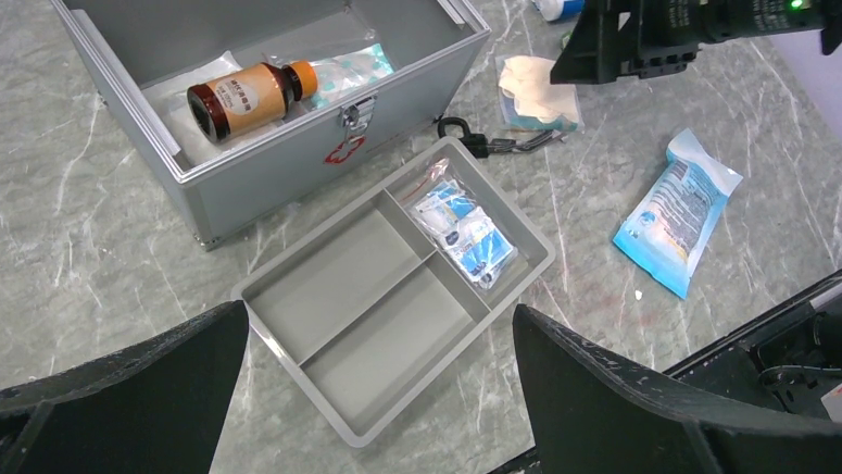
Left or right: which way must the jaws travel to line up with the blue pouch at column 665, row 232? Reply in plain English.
Compared with the jaws, the blue pouch at column 665, row 232 is off to the right.
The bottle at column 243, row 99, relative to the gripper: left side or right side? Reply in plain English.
The side of the gripper that the bottle at column 243, row 99 is on is the left.
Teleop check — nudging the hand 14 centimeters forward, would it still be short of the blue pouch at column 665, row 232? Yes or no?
yes
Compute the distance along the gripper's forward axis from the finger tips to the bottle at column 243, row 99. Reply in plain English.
The approach depth from the fingertips to the bottle at column 243, row 99 is about 23.3 centimeters.
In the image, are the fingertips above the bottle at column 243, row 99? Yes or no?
No.
